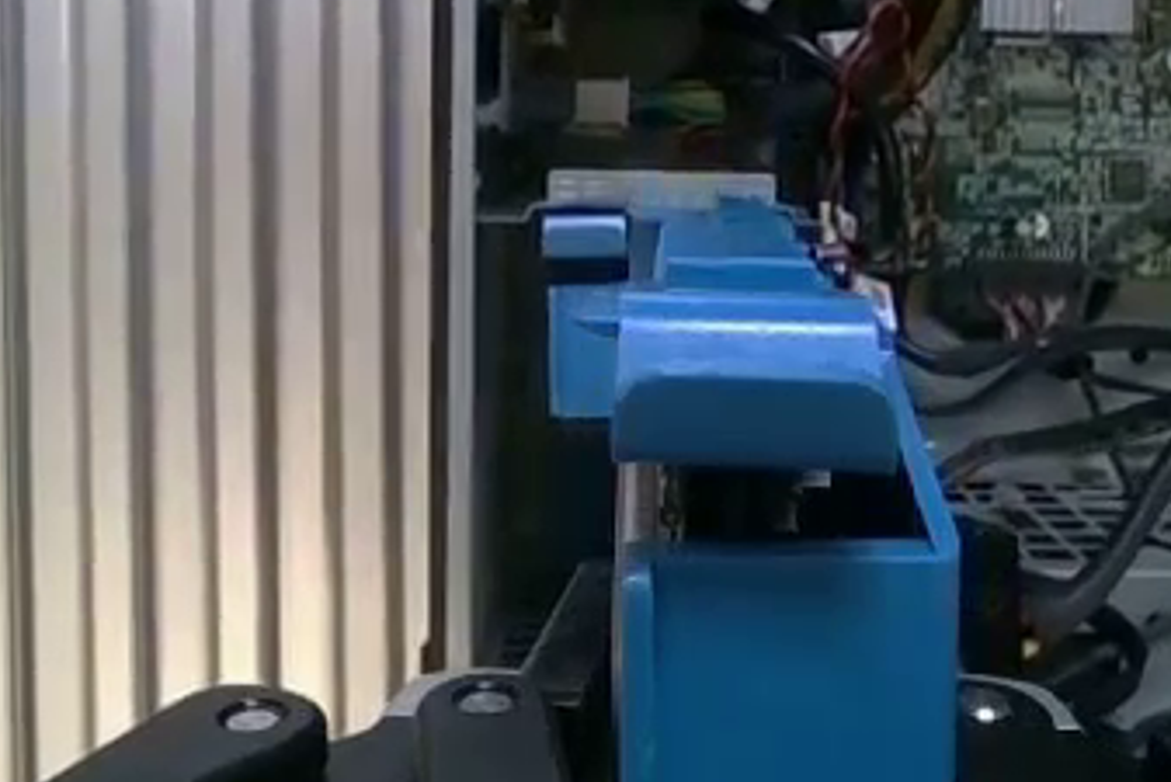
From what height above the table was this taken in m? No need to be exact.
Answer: 0.42 m.
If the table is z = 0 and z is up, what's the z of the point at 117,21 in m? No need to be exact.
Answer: 0.00 m.
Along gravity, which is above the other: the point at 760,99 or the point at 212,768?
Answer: The point at 212,768.
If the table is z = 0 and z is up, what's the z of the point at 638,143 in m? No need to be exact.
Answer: 0.08 m.
